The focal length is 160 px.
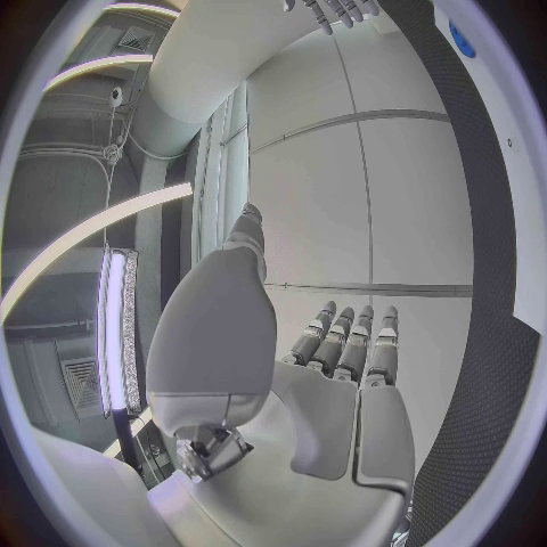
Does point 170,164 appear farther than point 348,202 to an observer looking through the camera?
Yes

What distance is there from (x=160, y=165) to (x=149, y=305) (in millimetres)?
1395

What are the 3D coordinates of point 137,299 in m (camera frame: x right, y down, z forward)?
(-1.647, 0.216, 1.390)

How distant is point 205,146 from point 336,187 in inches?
73.06

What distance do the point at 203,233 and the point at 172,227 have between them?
1.295ft

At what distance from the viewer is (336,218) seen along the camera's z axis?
841 millimetres

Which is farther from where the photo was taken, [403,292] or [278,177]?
[278,177]

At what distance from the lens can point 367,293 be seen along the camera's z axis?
768mm

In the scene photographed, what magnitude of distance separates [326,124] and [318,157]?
202 mm

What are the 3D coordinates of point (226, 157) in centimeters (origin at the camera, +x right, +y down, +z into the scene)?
(-71.7, -136.5, 190.6)

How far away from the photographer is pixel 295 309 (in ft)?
3.371

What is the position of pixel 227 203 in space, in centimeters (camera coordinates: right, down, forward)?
(-65.7, -78.8, 193.1)

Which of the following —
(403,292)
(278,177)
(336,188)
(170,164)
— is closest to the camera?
(403,292)

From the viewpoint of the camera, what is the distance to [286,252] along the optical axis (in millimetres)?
1052

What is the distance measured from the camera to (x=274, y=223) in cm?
109.2

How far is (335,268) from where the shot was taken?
87.0 cm

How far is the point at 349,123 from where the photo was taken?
712 millimetres

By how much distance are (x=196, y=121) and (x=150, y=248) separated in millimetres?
1288

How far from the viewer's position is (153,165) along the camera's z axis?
4.408 feet

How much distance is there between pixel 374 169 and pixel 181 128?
1.755 meters

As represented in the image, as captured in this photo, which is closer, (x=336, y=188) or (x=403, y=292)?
(x=403, y=292)

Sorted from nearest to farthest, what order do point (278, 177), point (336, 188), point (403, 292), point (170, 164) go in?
point (403, 292) → point (336, 188) → point (278, 177) → point (170, 164)

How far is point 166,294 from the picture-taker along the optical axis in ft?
5.209
